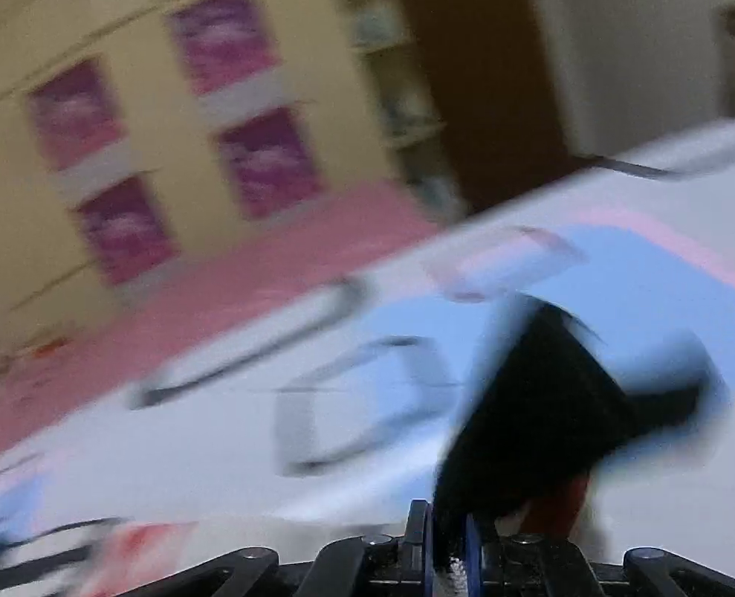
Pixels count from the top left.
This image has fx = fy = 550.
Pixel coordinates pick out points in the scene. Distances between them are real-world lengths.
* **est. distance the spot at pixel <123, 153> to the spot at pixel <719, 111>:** 2.661 m
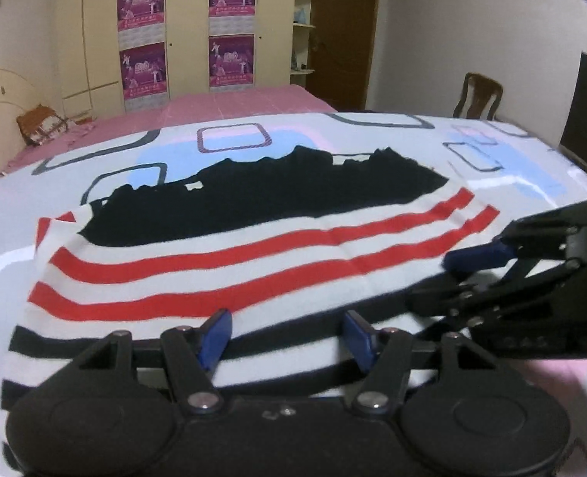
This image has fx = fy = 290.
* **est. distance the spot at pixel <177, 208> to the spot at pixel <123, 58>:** 2.457 m
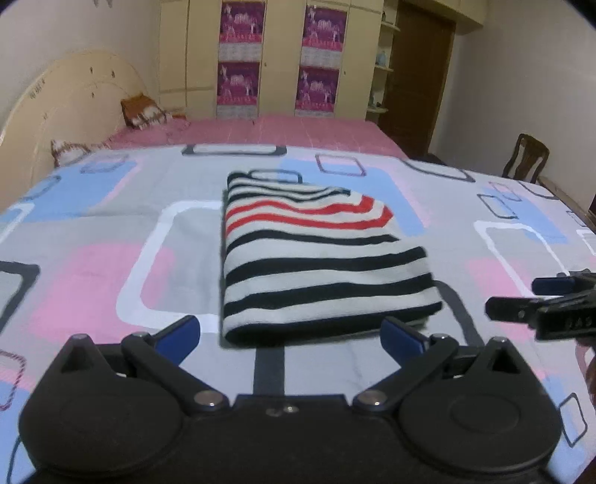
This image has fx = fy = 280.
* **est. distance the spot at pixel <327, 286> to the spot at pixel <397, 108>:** 3.385 m
